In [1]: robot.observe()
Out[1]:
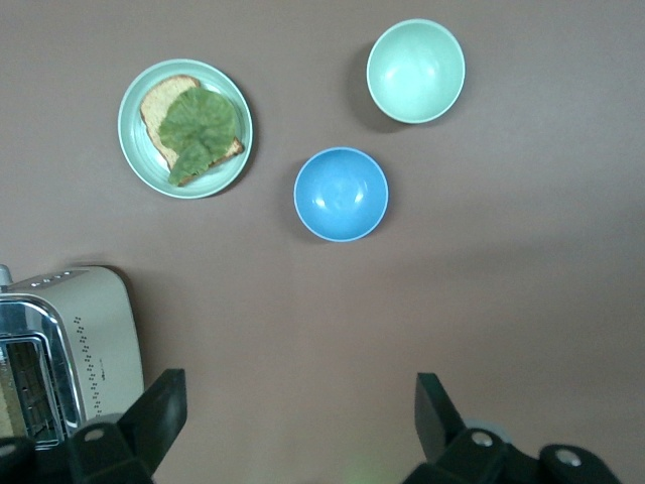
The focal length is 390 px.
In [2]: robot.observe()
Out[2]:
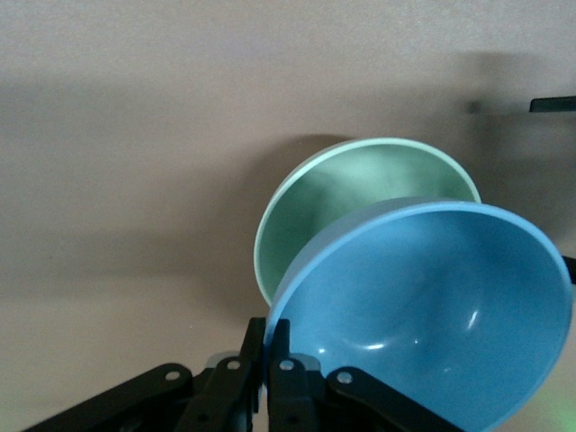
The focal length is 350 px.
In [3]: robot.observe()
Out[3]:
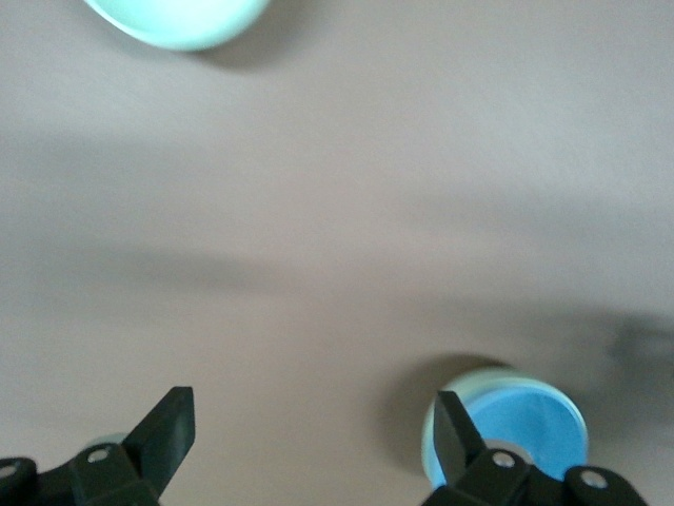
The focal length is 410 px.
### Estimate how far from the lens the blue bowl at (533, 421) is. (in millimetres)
around 343 millimeters

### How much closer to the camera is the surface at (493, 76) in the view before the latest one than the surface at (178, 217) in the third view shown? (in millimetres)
119 millimeters

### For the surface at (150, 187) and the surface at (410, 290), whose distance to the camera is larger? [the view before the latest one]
the surface at (150, 187)

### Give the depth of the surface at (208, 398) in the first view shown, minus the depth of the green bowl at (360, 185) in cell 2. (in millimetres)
451 millimeters

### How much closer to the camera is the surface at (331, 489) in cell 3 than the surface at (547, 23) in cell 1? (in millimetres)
160 millimeters

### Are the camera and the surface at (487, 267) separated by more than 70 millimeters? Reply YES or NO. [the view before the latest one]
YES

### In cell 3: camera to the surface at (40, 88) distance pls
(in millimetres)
around 308 millimeters

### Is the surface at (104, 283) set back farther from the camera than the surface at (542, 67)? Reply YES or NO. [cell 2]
YES

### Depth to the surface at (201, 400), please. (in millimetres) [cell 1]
around 673 millimeters

